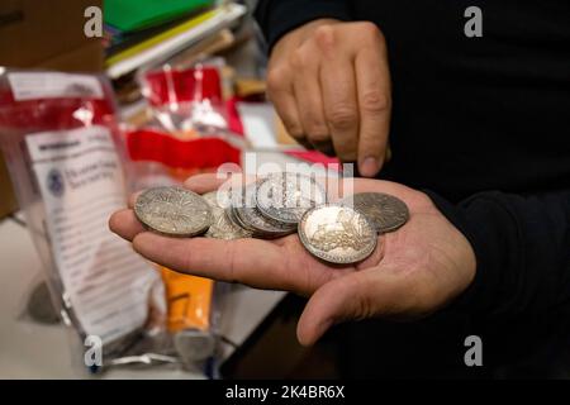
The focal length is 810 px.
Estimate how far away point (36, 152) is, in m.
0.656
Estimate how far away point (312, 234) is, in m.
0.571
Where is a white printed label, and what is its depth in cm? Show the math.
Position in the image: (86, 230)
Endpoints: (63, 132), (119, 337)
Size in pixels = sqrt((119 - 63)**2 + (337 - 132)**2) = 213 px
True size ~ 17.1 cm
Depth = focal length * true size / size in pixels = 810 * 17.1 / 213 = 65.0 cm
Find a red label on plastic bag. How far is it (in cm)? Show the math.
Position in the image: (180, 149)
Endpoints: (127, 144), (240, 157)
Size in pixels = sqrt((240 - 127)**2 + (157 - 144)**2) = 114 px
True size ~ 10.9 cm
Depth = focal length * true size / size in pixels = 810 * 10.9 / 114 = 77.4 cm
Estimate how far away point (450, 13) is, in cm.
61.8
